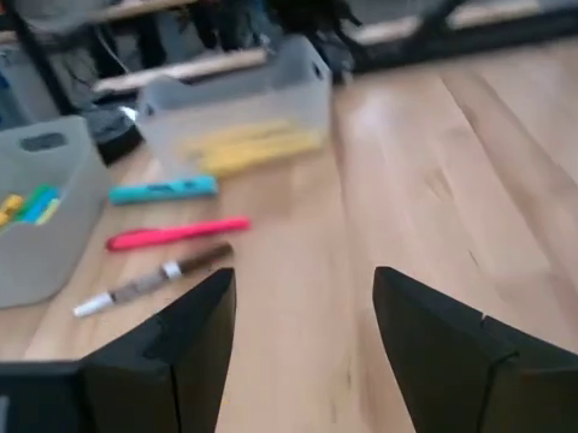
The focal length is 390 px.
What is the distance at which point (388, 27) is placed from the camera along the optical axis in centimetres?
63.3

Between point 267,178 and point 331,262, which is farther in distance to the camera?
point 267,178

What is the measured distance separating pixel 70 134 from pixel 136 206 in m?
0.113

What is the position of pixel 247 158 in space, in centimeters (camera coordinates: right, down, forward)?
(-4.5, -6.3, 41.9)

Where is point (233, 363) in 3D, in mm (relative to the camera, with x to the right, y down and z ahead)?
(-37, 97, 255)

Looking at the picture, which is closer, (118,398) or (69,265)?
(118,398)

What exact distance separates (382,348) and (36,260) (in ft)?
0.908

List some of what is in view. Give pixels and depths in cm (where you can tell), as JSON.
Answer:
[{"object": "white-and-dark pen", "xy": [152, 280], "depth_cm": 32.2}, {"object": "pink marker", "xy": [177, 232], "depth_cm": 35.4}, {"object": "clear tray", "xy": [243, 108]}]

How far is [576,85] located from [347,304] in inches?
14.38

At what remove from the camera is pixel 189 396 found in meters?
0.065

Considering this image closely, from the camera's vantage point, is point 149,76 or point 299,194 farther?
point 149,76

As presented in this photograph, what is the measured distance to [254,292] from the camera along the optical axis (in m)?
0.295

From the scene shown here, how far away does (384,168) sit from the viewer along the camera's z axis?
14.94 inches

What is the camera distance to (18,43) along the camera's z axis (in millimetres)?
442

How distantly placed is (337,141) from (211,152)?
0.452 ft

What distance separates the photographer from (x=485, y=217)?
31.3 centimetres

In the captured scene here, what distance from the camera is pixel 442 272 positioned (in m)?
0.281

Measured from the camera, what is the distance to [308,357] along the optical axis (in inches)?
9.84
